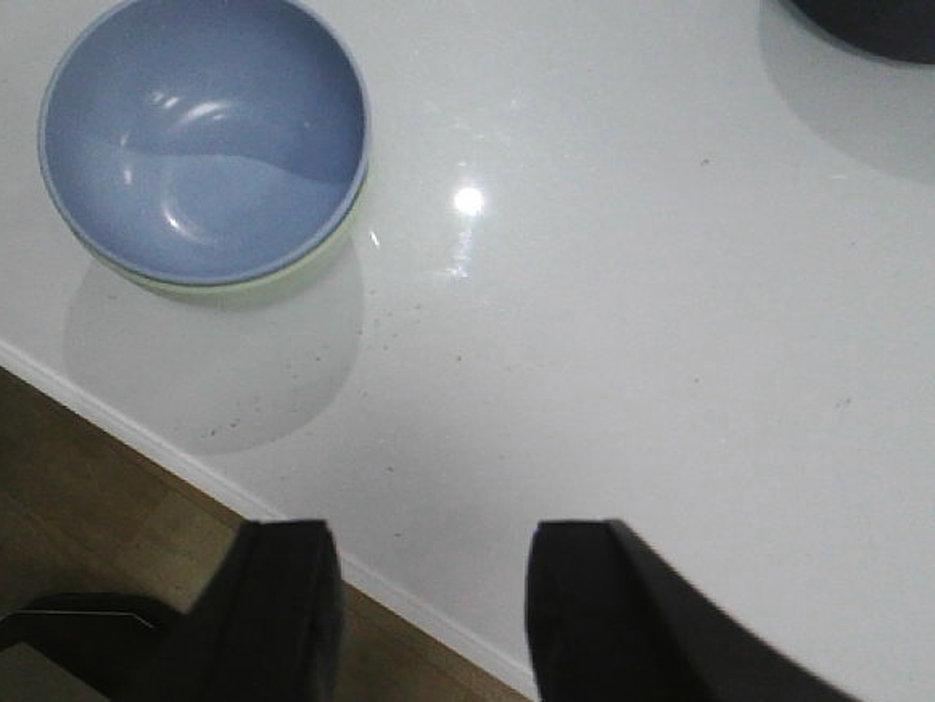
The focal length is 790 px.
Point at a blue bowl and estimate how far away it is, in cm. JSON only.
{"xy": [203, 139], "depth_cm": 38.1}
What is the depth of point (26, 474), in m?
1.121
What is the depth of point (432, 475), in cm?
34.9
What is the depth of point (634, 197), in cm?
40.1
